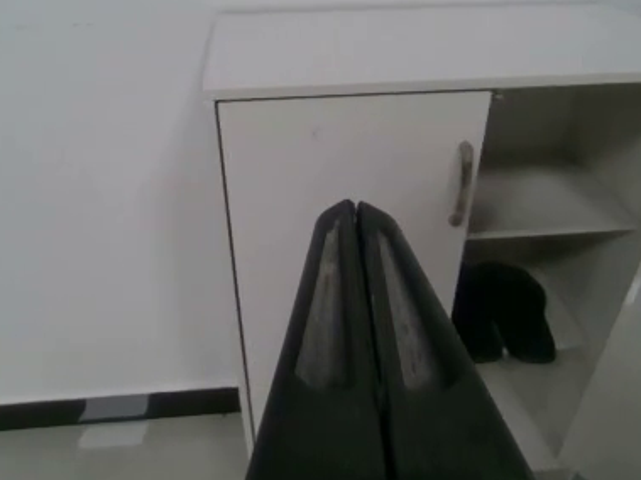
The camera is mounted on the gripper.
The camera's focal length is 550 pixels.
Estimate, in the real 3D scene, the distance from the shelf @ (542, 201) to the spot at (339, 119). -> They're about 308 mm apart.
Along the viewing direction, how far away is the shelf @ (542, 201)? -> Approximately 641 mm.
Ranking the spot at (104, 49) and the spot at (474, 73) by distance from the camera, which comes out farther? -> The spot at (104, 49) lies farther out.
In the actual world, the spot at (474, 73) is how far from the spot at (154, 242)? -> I'd say 508 mm.
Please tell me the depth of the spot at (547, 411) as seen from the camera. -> The depth is 821 mm.
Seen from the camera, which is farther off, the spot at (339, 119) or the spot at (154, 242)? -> That's the spot at (154, 242).
